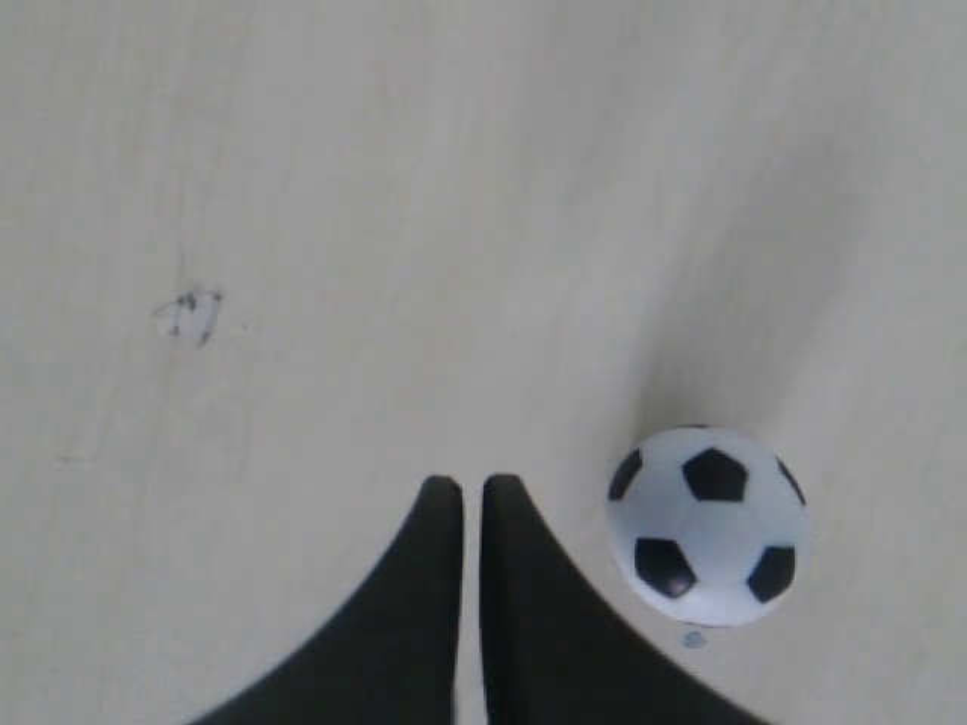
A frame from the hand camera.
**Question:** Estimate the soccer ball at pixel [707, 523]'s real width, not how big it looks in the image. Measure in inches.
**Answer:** It's about 1.3 inches across.

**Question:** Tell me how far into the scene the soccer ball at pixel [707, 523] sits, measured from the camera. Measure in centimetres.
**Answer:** Looks like 12.3 centimetres.

